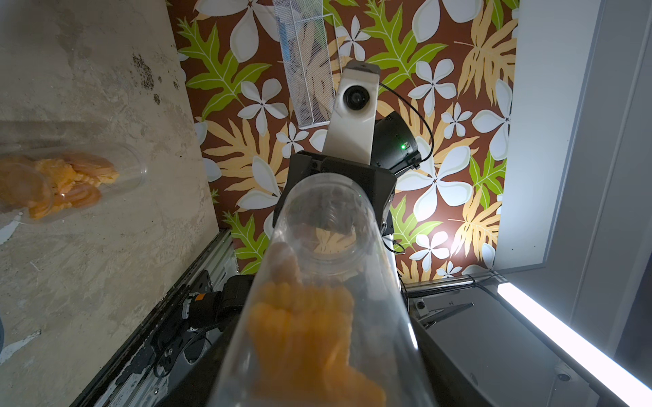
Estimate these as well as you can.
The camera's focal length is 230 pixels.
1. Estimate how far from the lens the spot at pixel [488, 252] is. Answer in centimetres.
84.3 cm from the camera.
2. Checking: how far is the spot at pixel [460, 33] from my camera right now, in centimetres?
Approximately 65.1 cm.
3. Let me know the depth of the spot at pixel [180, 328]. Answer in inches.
Estimated at 17.2 in.
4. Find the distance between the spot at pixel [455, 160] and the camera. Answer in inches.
Roughly 29.1 in from the viewpoint.
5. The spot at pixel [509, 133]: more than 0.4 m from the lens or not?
yes
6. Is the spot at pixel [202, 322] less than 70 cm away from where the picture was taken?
yes
